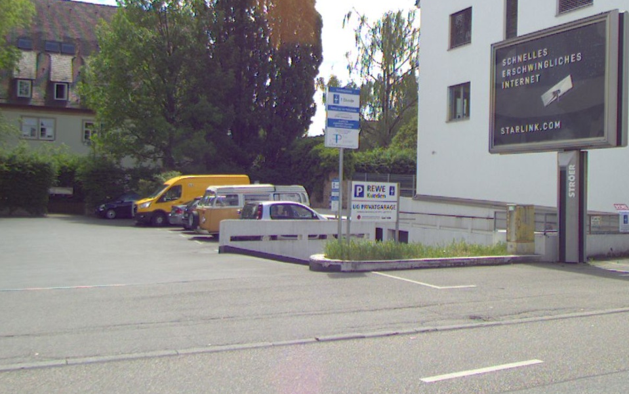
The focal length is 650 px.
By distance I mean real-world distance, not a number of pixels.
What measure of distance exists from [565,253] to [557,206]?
1.03 meters

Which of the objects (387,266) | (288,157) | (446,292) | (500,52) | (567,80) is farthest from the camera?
(288,157)

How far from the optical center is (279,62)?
44180mm

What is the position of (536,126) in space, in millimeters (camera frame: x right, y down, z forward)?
(5407, -1643, 15574)

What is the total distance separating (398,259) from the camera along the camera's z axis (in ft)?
42.8

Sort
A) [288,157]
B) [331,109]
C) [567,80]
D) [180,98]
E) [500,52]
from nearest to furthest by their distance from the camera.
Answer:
[331,109] → [567,80] → [500,52] → [180,98] → [288,157]

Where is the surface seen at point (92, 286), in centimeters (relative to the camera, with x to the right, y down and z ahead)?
(-330, 127, 967)

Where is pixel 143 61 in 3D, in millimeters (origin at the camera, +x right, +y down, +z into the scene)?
(-11301, -8631, 42737)

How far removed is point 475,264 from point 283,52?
35777mm

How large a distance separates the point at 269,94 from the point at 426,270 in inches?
1301

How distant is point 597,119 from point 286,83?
104 feet

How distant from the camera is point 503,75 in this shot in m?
16.6

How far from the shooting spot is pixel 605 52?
45.3ft

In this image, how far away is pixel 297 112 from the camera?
155 ft

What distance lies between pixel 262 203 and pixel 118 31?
21.9 meters

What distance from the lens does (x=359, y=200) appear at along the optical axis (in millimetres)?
13413

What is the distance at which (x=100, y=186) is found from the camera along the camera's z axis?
38.7 m

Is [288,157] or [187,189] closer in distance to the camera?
[187,189]

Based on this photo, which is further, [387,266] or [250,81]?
[250,81]

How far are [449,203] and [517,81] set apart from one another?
520 inches

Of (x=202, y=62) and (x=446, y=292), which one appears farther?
(x=202, y=62)

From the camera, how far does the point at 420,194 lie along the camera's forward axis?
3109 centimetres

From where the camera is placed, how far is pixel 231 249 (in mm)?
18030
